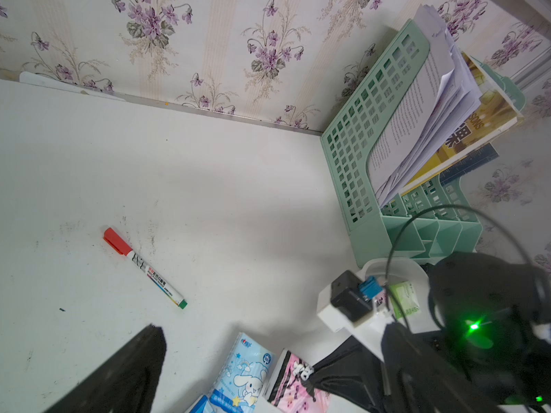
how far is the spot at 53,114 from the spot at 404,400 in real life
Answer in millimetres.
My estimate is 526 millimetres.
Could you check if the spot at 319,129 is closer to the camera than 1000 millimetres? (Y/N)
Y
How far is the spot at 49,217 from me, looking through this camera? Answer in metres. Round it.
Estimated at 0.30 metres.
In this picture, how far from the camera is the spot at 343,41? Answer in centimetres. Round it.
I'd say 47 centimetres.
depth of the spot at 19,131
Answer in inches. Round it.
Roughly 13 inches from the viewpoint.
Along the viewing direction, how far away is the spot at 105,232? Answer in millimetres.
Its depth is about 309 millimetres.
